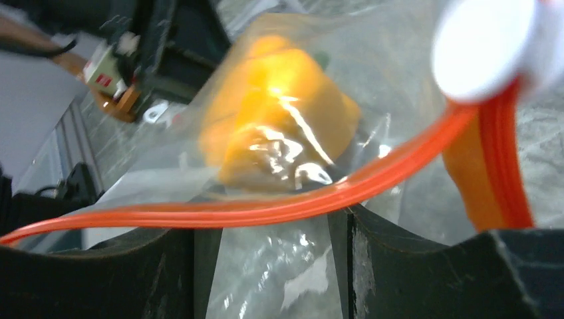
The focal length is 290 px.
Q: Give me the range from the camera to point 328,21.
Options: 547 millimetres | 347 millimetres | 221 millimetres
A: 221 millimetres
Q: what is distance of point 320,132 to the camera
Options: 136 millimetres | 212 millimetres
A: 136 millimetres
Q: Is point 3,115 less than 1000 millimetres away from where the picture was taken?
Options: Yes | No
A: Yes
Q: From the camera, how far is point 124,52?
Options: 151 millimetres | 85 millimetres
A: 151 millimetres
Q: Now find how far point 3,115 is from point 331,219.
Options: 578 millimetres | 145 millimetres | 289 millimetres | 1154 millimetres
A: 578 millimetres
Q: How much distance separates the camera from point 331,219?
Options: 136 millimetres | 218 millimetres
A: 136 millimetres
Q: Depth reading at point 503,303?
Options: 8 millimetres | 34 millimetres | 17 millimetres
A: 34 millimetres
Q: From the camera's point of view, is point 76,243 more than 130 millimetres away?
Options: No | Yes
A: Yes
